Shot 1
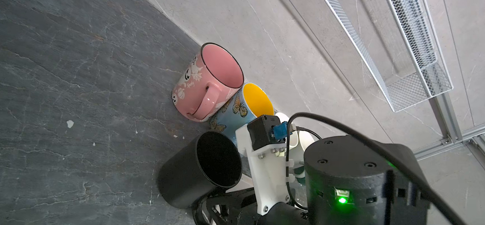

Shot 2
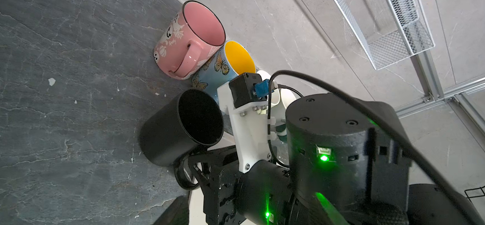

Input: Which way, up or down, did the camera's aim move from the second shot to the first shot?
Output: up
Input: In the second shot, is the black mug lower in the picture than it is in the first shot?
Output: no
